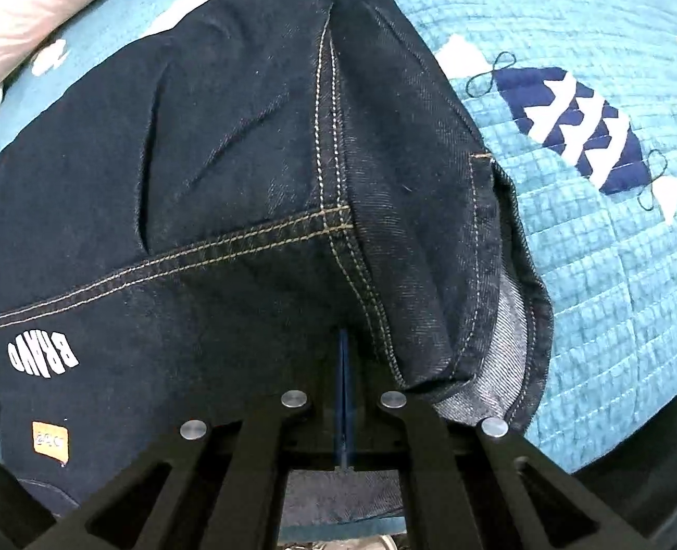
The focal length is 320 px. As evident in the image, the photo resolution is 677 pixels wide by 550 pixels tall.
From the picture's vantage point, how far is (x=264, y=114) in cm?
13.0

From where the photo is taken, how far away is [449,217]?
115 millimetres

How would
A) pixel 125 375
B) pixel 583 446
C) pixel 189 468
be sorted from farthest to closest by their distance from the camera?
pixel 125 375, pixel 583 446, pixel 189 468

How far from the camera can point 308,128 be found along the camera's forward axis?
122 mm

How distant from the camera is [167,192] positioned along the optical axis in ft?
0.447

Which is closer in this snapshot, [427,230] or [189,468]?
[189,468]

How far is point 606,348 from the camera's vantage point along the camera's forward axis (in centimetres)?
10.7

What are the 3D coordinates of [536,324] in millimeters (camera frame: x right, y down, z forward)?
(81, 21, 113)

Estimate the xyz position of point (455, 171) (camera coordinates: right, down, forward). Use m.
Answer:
(0.046, -0.040, 0.114)

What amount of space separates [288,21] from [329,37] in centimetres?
2.9

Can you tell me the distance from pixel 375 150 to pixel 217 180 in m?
0.070

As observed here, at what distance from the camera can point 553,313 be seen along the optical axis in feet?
0.370

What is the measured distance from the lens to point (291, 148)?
0.124m

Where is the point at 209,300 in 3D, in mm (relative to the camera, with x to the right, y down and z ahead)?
(-55, 11, 130)

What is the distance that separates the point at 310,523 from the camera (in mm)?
116

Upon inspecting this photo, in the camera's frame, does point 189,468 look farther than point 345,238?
No

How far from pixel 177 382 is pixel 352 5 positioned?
8.32 inches

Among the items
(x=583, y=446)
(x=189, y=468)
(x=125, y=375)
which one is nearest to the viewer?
(x=189, y=468)

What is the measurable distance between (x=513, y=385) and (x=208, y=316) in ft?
0.431

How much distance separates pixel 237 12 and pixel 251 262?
0.496 ft

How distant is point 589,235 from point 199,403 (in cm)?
19.3

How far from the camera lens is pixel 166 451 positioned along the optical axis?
5.8 cm

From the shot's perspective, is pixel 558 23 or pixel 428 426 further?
pixel 558 23
